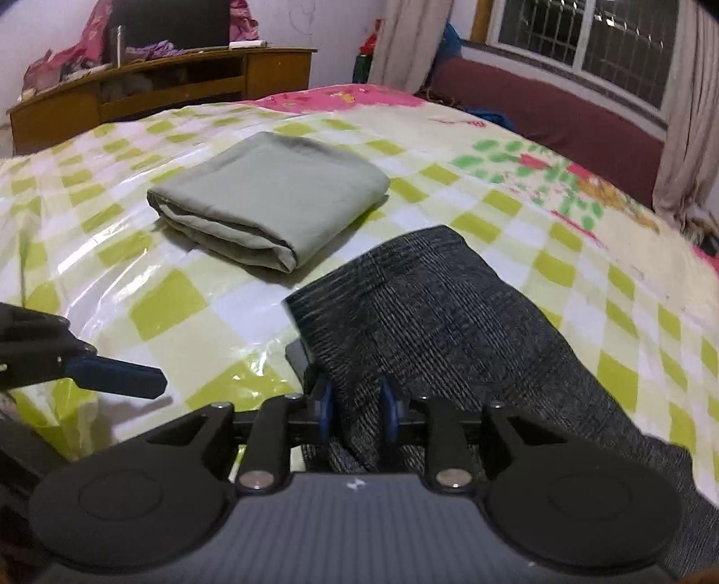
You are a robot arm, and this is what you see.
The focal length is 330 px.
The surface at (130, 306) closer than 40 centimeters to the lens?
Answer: yes
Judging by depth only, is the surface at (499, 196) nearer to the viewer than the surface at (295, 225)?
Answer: no
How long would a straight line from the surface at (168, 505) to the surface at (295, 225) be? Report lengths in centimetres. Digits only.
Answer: 22.9
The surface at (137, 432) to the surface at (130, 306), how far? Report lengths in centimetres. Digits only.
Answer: 10.8
